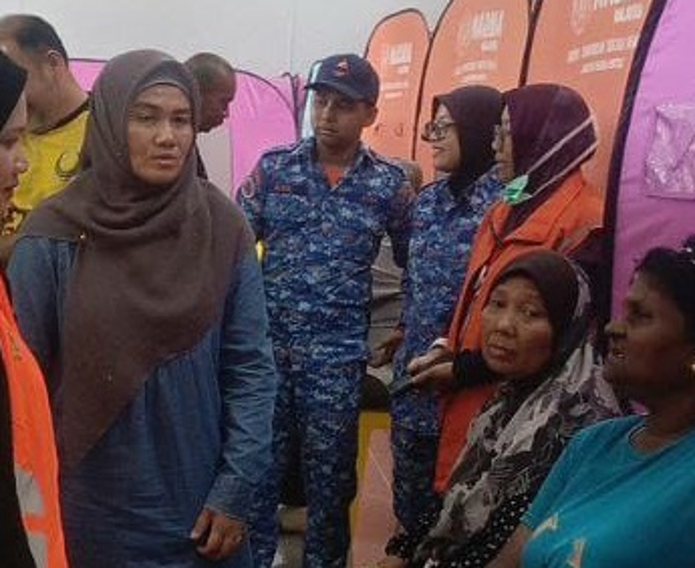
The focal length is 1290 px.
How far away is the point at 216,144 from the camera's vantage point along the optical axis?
7.65 meters

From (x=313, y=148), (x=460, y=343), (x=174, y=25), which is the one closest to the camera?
(x=460, y=343)

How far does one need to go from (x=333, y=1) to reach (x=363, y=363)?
27.7 feet

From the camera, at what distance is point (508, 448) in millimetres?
2023

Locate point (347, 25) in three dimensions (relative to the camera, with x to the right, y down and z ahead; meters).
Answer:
(-0.01, -2.22, 11.15)

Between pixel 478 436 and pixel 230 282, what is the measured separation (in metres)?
0.50

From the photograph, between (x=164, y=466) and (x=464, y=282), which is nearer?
(x=164, y=466)

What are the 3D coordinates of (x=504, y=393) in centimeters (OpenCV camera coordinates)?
(26, 18, 216)

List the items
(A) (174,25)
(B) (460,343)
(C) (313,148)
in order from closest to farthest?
(B) (460,343) → (C) (313,148) → (A) (174,25)

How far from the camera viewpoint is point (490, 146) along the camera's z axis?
123 inches

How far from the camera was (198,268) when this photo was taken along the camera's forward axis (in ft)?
6.14

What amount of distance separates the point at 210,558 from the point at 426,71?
16.1 ft

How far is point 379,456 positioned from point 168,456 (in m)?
2.92

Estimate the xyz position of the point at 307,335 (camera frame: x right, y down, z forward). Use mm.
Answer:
(-96, 121, 3055)

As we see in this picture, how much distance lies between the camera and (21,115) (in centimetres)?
127

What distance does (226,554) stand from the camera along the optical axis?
1900 mm

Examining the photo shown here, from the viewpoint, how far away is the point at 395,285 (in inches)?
187

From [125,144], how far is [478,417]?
747 millimetres

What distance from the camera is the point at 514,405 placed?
6.97 feet

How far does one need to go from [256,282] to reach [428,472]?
116cm

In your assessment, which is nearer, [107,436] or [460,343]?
[107,436]

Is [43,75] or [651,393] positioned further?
[43,75]

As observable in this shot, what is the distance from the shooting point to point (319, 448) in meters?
3.03
